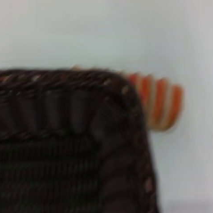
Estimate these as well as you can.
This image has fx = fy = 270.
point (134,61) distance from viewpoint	298 millimetres
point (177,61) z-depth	300 millimetres
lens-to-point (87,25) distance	302 millimetres
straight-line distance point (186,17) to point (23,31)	182 millimetres
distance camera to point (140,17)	306 millimetres
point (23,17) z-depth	301 millimetres
